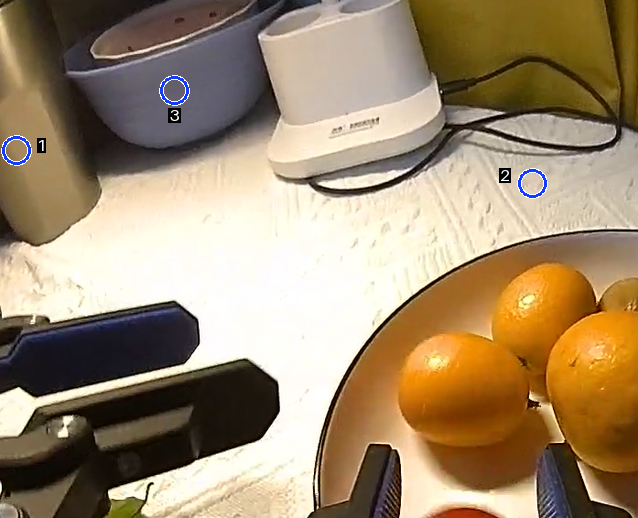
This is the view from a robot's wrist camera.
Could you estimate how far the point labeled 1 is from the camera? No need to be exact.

Approximately 30cm

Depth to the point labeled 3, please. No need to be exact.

Approximately 33cm

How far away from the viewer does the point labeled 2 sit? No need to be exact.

Approximately 26cm

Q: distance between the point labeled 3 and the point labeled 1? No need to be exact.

Approximately 10cm

